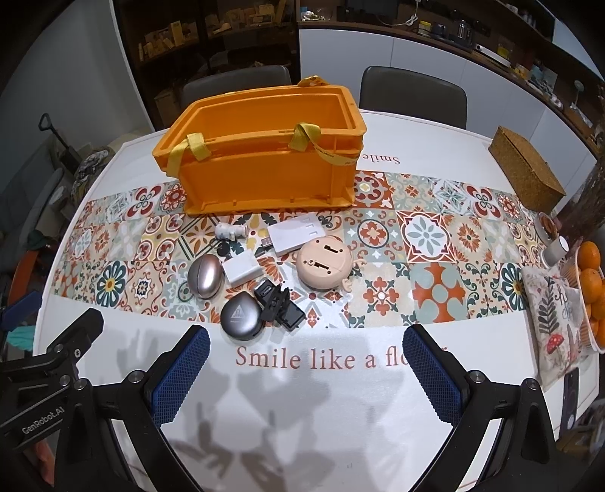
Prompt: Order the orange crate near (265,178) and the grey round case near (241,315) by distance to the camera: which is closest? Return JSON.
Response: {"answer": "grey round case"}

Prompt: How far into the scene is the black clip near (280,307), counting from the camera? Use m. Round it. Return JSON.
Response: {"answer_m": 0.26}

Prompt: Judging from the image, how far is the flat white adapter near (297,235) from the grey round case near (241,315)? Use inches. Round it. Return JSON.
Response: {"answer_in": 5}

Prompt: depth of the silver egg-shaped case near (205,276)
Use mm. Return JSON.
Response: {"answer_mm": 288}

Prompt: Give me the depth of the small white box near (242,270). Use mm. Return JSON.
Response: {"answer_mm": 298}

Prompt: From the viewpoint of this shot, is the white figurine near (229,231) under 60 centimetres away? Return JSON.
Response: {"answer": true}

